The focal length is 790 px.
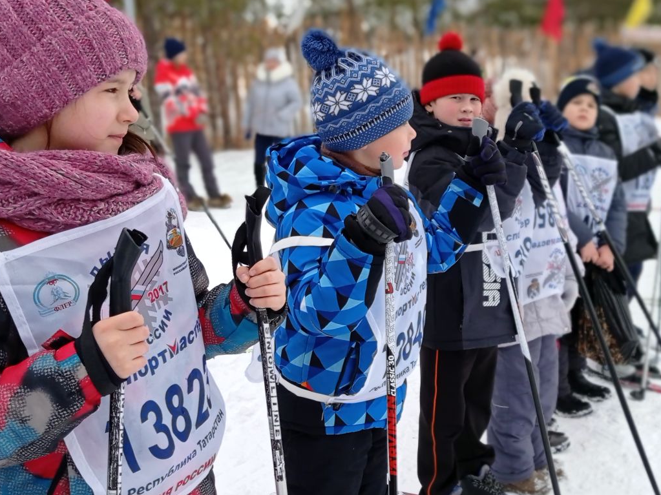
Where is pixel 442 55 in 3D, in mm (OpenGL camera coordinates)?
(459, 789, -3235)

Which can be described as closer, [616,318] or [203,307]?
[203,307]

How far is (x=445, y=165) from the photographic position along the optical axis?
9.29 ft

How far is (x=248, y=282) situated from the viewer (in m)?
1.70

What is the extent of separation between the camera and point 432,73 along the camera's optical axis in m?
3.23

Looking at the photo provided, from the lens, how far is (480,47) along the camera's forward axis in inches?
606

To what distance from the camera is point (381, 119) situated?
2299mm

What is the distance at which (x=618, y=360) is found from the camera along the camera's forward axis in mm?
4139

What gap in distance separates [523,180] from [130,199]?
1784mm

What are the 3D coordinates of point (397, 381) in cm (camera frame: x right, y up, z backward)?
(20, -40, -237)

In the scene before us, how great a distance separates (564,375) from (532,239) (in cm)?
144

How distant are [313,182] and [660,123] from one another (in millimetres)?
17130

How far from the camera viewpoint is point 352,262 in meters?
2.11

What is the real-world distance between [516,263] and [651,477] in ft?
3.49

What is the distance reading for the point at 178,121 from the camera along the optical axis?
8350mm

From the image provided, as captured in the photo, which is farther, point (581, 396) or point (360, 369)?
point (581, 396)

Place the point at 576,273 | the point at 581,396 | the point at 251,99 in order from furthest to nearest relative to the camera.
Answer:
the point at 251,99
the point at 581,396
the point at 576,273

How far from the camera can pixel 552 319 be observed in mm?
3581

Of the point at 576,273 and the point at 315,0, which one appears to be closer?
the point at 576,273

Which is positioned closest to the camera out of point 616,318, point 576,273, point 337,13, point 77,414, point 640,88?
point 77,414

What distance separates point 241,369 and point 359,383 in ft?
7.92

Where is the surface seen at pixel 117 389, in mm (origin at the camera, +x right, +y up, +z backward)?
(-361, -245, -1419)

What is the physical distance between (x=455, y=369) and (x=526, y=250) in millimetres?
738
